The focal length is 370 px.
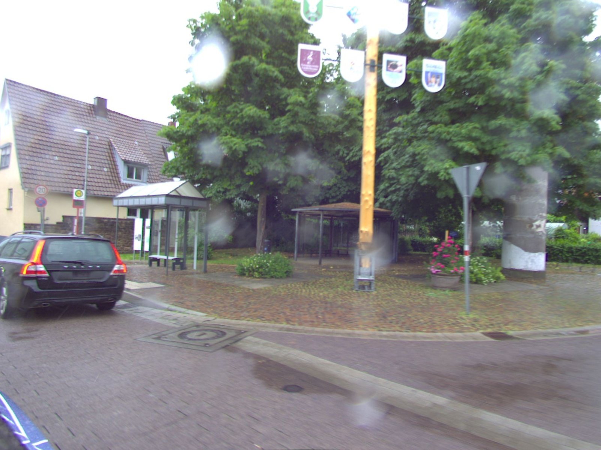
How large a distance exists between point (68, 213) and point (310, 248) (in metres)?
14.7

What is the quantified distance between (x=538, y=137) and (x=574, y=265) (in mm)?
9691

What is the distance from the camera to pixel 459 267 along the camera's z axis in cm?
999

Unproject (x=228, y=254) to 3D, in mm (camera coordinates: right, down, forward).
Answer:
(-4236, 1654, 22038)

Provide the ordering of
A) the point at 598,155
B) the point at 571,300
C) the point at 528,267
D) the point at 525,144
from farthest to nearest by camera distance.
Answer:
the point at 598,155, the point at 528,267, the point at 525,144, the point at 571,300

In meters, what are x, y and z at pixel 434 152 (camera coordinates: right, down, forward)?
(3.85, -2.01, 10.66)

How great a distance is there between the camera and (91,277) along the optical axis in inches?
251

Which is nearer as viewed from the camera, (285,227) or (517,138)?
(517,138)

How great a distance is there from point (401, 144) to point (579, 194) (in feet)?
28.0

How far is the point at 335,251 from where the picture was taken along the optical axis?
23.4 metres

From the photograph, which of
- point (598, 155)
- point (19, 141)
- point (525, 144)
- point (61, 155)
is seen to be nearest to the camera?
point (525, 144)

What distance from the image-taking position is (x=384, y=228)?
24.2 meters

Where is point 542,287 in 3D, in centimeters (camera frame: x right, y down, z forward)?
(722, 183, 1107)

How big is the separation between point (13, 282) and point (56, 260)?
2.13 ft

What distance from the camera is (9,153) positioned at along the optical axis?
23.2 meters

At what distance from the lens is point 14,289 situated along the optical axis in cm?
592

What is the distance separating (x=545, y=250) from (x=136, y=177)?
1093 inches

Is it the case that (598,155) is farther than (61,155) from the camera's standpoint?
No

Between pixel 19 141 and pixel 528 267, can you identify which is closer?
pixel 528 267

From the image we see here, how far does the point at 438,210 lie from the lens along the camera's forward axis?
2011cm

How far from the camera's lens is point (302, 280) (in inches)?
442

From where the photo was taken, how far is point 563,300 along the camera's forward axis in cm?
897

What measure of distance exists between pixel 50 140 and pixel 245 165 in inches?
743
